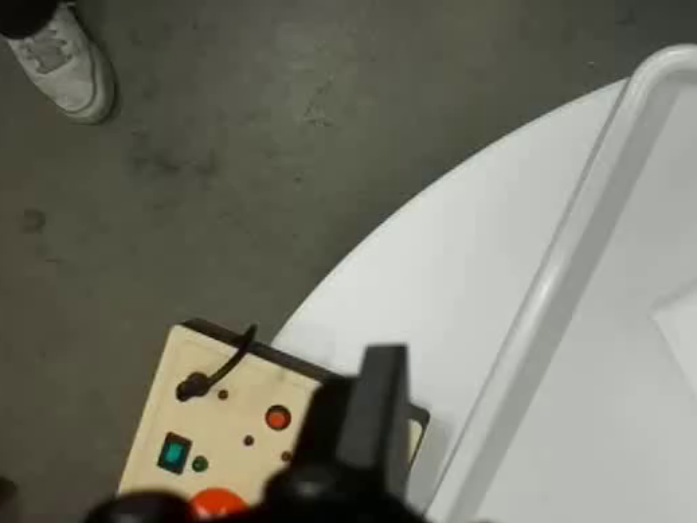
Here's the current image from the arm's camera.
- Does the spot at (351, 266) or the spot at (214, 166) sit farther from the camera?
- The spot at (214, 166)
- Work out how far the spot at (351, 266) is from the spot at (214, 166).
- 0.82 metres
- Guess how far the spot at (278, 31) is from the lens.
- 1.31 metres
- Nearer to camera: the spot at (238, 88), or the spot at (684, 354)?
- The spot at (684, 354)
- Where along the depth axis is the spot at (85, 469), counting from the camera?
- 1.47 metres
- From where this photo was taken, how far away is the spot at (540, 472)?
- 0.56 metres
